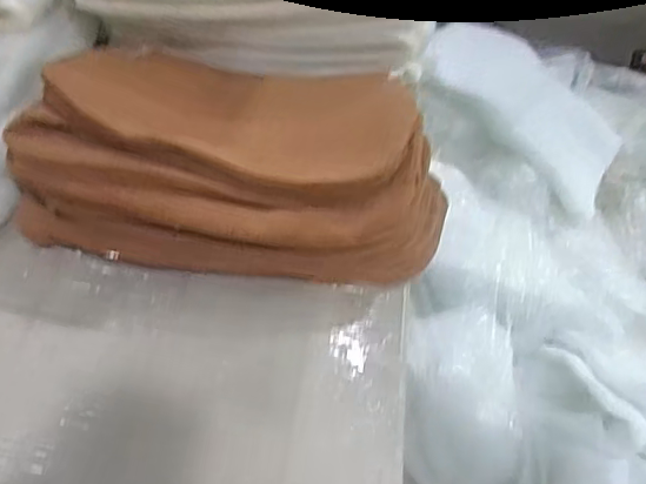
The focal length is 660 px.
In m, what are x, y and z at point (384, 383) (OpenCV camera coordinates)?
(0.062, 0.145, 0.670)

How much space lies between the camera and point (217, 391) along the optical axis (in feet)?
2.193

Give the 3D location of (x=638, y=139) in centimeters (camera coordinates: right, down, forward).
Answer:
(73.4, -24.0, 153.1)

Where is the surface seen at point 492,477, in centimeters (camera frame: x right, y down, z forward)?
(26.0, 36.2, 100.9)

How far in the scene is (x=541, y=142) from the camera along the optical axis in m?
1.344

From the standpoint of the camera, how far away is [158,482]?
24.21 inches

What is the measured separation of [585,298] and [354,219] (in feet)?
2.077

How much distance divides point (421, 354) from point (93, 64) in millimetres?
612

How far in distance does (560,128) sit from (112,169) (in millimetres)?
988

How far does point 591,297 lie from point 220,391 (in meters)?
0.759

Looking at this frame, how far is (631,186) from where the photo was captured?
1501 mm

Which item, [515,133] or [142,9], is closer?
[142,9]

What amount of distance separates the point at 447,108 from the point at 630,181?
1.789 ft

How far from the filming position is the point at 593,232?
138.8cm

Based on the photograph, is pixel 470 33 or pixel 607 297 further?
pixel 470 33

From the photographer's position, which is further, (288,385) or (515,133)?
(515,133)

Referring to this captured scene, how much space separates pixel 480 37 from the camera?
1416mm

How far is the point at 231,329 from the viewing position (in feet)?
2.348

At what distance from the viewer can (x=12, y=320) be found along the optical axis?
74.1 centimetres

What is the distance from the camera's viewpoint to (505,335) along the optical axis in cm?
103.3

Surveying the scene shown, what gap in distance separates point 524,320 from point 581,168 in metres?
0.473

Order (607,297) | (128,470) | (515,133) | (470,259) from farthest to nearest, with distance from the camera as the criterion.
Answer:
(515,133) > (607,297) > (470,259) > (128,470)

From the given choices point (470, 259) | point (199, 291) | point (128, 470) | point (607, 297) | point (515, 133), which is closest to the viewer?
point (128, 470)
